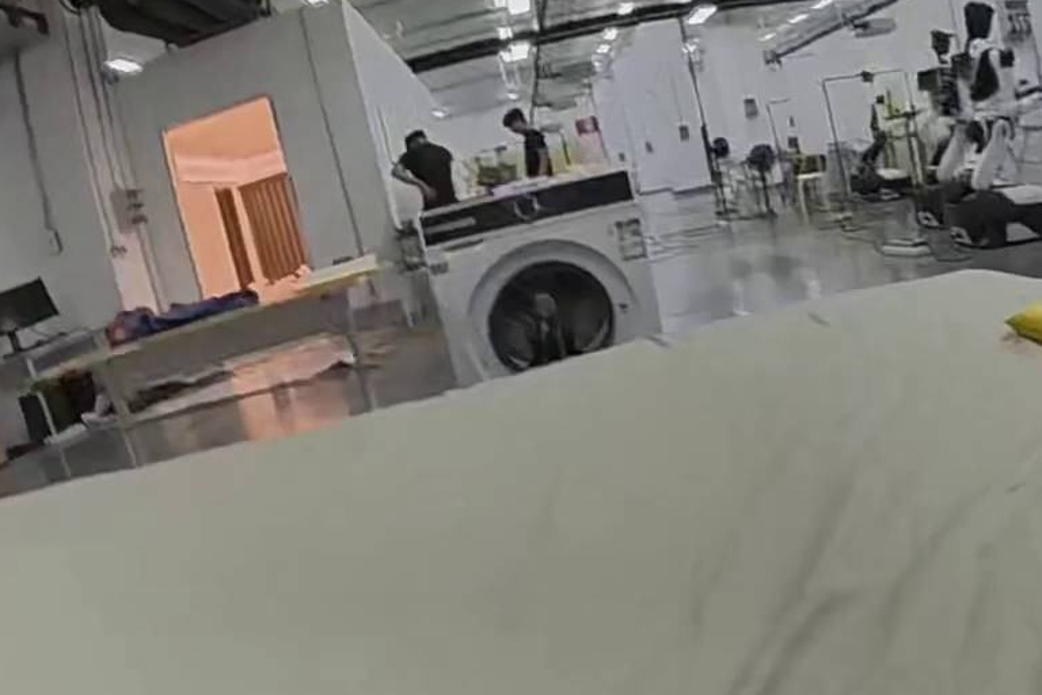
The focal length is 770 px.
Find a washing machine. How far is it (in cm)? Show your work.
Pixel: (542, 278)
Endpoints: (435, 300), (645, 245)
Size in the image = √((645 - 435)² + (300 - 245)²) = 217 px
Real size ≈ 59.0 cm
Distance from the camera = focal length × real size / size in the image = 770 × 59.0 / 217 = 209.4 cm
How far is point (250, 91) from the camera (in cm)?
635.1
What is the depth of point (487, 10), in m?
8.15
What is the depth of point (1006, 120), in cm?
403.4
